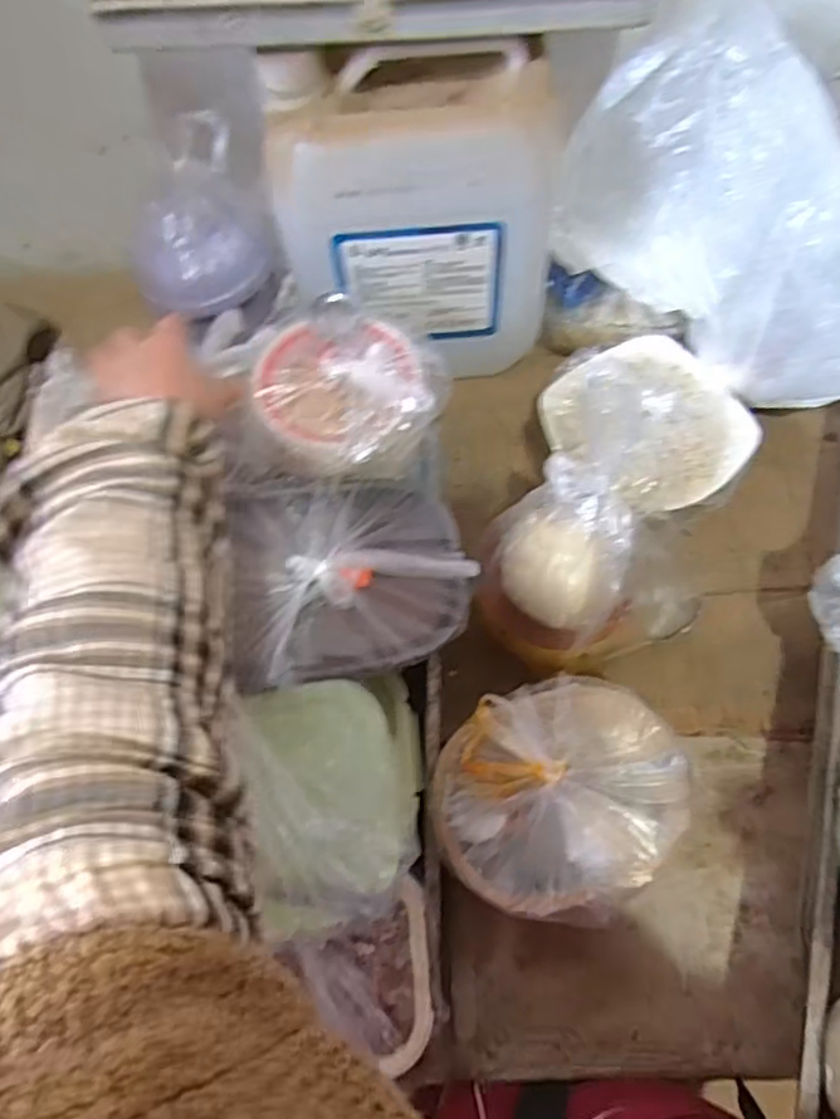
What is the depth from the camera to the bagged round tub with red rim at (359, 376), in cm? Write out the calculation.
Opposite edges: (247, 391), (448, 390)
Actual size across the view ~ 15.1 cm
Size in the image = sqrt((448 - 247)**2 + (391 - 390)**2) = 201 px
Focal length ~ 720 px
Distance from the camera = focal length * actual size / size in the image = 720 * 15.1 / 201 = 54.1 cm
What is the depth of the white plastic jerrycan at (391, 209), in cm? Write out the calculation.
Opposite edges: (455, 42), (455, 378)
Actual size across the view ~ 28.2 cm
Size in the image = 378 - 42 = 336 px
Distance from the camera = focal length * actual size / size in the image = 720 * 28.2 / 336 = 60.4 cm
